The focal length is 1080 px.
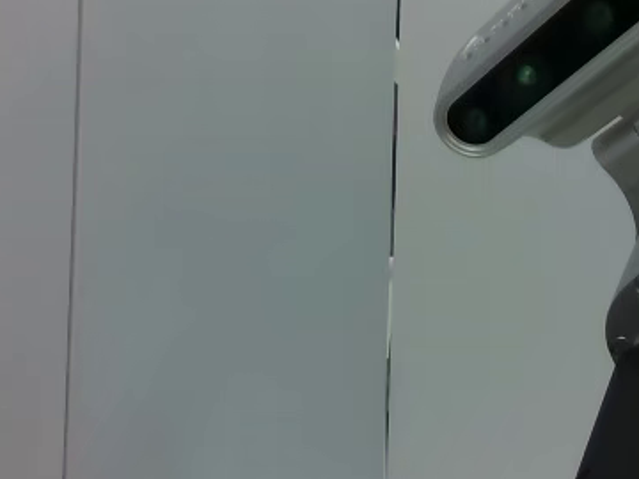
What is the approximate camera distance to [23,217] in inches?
21.27

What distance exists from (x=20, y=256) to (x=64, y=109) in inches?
3.25

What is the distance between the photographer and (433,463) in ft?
2.889

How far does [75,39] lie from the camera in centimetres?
57.2

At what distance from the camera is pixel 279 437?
2.470 feet

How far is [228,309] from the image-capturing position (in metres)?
0.697

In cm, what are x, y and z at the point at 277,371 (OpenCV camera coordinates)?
(-2.9, 9.2, 74.9)

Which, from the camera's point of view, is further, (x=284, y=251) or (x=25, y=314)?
(x=284, y=251)

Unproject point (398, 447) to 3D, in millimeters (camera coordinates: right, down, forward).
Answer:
(65, 173, 893)

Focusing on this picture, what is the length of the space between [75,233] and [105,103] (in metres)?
0.075

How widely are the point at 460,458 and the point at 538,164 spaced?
0.243 m

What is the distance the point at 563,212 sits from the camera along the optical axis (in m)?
0.831

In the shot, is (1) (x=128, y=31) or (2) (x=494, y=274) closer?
(1) (x=128, y=31)

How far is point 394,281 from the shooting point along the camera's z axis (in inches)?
35.16

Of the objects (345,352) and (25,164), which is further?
(345,352)

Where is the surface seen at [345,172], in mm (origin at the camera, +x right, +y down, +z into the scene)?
(20, -51, 823)

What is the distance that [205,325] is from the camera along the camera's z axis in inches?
26.63

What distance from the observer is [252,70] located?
714mm

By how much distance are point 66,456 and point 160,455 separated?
0.266ft

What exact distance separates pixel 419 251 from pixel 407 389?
115 millimetres

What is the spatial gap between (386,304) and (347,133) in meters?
0.152
